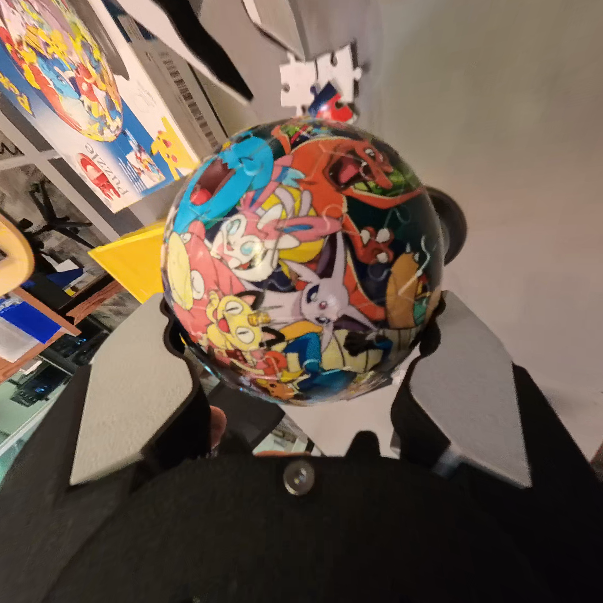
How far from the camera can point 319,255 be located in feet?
0.226

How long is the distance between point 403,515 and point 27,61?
0.387 meters

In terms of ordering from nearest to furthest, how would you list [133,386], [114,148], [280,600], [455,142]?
[280,600]
[133,386]
[455,142]
[114,148]

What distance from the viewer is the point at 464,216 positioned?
198 mm

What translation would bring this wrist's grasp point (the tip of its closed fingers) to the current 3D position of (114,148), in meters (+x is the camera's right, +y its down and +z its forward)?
(-0.182, -0.138, 0.103)

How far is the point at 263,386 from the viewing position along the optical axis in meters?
0.089

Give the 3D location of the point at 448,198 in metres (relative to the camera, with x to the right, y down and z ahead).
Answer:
(0.112, -0.079, 0.193)

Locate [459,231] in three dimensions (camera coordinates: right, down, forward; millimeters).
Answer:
(127, -56, 204)

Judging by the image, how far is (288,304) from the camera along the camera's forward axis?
0.235 ft

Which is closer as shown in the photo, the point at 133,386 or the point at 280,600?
the point at 280,600

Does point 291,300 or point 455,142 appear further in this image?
point 455,142

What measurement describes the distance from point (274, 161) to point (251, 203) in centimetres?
1.5

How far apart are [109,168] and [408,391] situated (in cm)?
34.9

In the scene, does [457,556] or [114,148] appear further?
[114,148]

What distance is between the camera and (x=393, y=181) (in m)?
0.078

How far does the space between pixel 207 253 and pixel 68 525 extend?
64 millimetres

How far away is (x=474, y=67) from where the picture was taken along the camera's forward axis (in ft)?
0.467

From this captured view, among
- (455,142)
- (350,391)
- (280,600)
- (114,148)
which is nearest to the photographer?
(280,600)

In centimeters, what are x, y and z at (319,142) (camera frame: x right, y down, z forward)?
(0.5, -4.9, 7.8)

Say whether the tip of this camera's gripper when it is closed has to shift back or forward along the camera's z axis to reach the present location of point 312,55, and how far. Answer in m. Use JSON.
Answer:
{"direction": "forward", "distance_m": 0.028}

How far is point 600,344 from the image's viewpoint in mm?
222

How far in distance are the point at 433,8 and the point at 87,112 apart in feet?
0.918

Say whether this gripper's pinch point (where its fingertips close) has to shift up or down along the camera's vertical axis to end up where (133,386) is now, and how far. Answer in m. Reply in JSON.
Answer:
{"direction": "down", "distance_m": 0.034}

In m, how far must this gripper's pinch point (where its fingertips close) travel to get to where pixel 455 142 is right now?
0.143

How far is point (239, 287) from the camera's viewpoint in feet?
0.239

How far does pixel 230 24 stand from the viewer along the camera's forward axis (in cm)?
17.9

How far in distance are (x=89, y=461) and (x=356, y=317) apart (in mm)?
72
